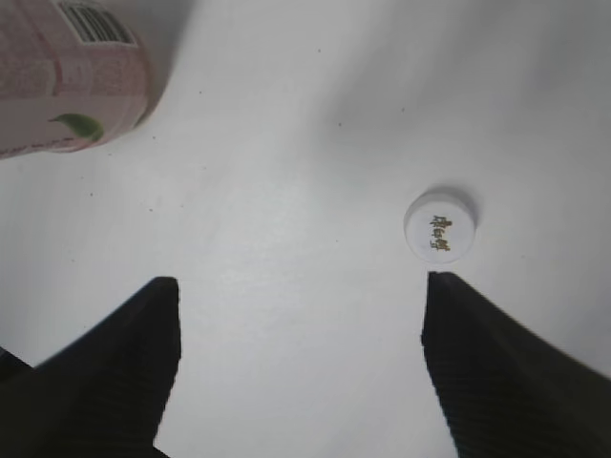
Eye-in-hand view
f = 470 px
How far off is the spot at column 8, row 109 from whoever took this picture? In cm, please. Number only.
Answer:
14.3
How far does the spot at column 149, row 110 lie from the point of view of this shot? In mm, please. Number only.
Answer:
227
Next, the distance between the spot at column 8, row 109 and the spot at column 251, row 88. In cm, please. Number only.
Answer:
10.0
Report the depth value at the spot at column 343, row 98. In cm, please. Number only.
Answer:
20.8
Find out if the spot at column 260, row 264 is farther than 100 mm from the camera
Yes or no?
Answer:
yes
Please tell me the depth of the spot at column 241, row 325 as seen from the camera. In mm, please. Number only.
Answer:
250
